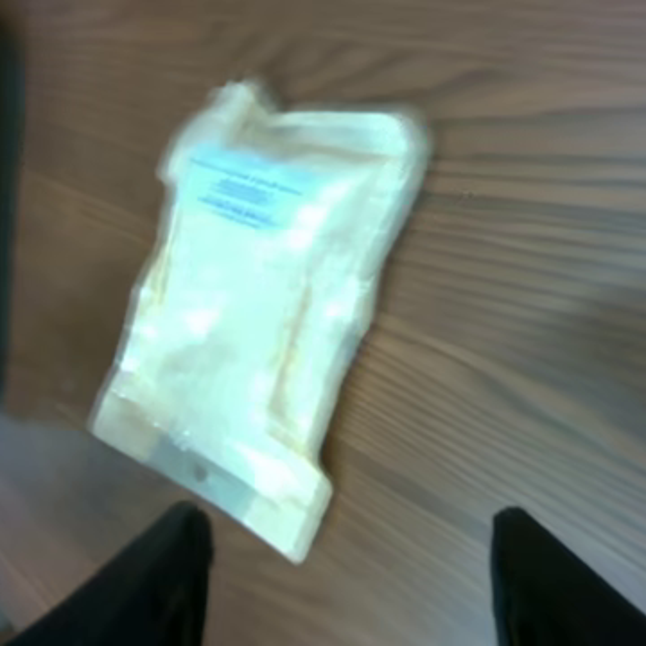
To bring the tool in line with the pale pouch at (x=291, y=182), nudge it left.
The pale pouch lies ahead of the gripper tips, along the gripper axis, by 19.2 cm.
To line the gripper up with the pale pouch in its own frame, it must move 1.9 cm up.
